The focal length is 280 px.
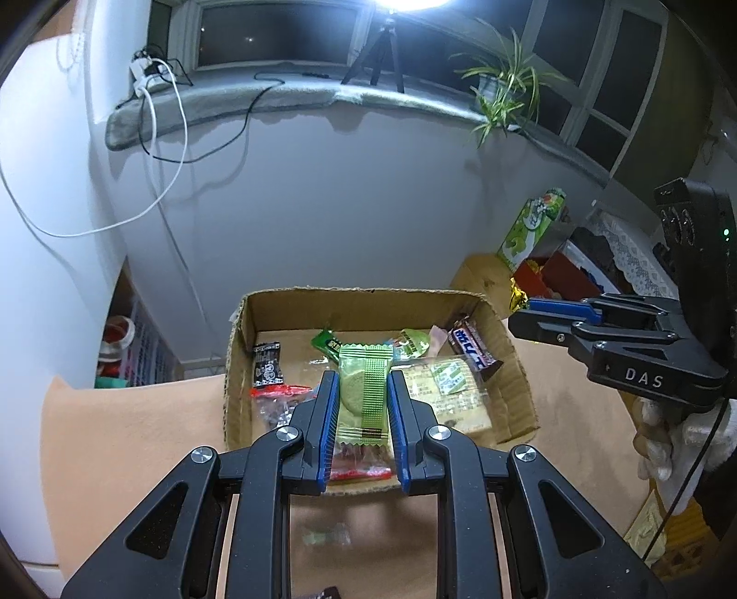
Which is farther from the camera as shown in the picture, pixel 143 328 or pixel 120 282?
pixel 143 328

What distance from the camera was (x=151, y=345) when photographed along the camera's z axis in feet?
2.03

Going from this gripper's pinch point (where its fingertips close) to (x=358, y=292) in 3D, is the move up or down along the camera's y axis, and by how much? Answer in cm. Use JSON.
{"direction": "up", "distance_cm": 4.7}

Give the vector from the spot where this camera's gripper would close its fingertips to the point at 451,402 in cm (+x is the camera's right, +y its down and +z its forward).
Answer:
(7.8, 5.1, 10.0)

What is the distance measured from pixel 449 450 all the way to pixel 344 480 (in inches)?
5.82

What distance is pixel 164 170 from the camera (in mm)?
381

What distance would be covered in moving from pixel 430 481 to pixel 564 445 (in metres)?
0.32

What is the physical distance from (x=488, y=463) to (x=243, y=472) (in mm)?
70

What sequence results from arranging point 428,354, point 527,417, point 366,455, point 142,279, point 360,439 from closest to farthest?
point 360,439, point 366,455, point 527,417, point 428,354, point 142,279

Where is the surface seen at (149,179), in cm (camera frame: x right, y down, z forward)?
(-39.8, -23.6, 37.7)

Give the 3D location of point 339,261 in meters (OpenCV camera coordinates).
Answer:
(-0.061, -0.114, 0.715)

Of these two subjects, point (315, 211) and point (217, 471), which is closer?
point (217, 471)

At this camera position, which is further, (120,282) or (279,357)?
(120,282)

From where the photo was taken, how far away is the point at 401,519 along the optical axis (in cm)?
19.1

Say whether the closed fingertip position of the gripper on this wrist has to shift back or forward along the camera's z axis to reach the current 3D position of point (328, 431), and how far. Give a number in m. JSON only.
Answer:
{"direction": "back", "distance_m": 0.048}

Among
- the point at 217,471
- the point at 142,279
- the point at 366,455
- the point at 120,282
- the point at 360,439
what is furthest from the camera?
the point at 142,279

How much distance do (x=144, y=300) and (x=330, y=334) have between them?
61.7cm

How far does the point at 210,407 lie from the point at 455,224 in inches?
28.39

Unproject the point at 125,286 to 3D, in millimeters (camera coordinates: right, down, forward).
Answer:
(-573, -47, 505)

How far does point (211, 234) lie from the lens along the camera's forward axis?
530 millimetres

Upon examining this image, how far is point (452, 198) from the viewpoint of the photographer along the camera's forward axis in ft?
2.15

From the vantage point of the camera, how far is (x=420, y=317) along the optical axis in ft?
0.99

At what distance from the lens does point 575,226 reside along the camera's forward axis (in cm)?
73.4

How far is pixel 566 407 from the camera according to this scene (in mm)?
287

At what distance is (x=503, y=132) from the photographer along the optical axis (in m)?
0.52

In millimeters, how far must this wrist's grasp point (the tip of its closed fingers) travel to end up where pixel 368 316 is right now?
161

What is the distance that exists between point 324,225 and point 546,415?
55.9cm
